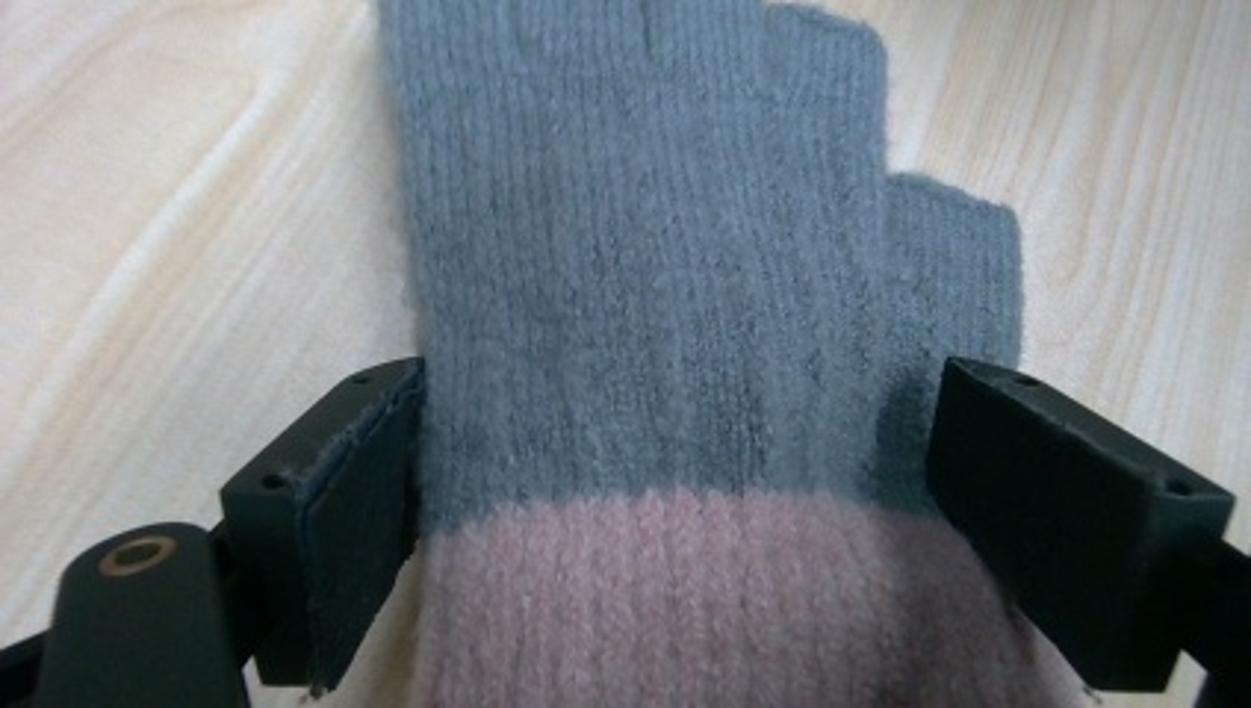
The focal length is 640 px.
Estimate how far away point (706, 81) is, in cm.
10.8
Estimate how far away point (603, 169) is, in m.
0.098
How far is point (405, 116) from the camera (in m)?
0.101
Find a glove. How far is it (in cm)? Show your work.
Pixel: (650, 296)
Edge pixels: (429, 366), (1019, 341)
Apparent size = √((1019 - 429)² + (366 - 341)²) = 591 px
Physical size ≈ 9.4 cm
Depth = focal length × physical size / apparent size = 640 × 9.4 / 591 = 10.2 cm
